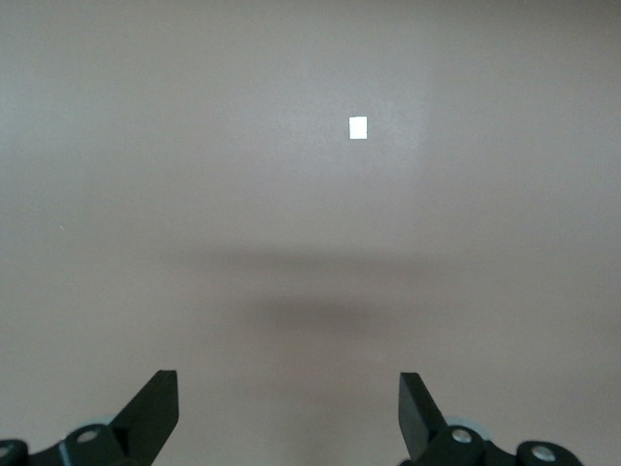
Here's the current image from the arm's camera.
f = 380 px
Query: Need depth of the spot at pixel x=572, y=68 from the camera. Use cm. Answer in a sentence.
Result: The range from the camera to the spot at pixel x=572, y=68 is 50.4 cm.
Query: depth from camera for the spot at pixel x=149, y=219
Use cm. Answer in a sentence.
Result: The spot at pixel x=149, y=219 has a depth from the camera of 56.6 cm.
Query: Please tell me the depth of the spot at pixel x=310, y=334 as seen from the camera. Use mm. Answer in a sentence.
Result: Looking through the camera, the spot at pixel x=310, y=334 is about 580 mm away.
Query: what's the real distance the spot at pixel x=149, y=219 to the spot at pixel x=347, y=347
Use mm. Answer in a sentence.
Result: The vector from the spot at pixel x=149, y=219 to the spot at pixel x=347, y=347 has a length of 359 mm.
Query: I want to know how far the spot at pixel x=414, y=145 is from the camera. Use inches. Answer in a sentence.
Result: The camera sees the spot at pixel x=414, y=145 at a depth of 20.9 in.
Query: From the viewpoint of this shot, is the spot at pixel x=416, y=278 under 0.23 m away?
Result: no
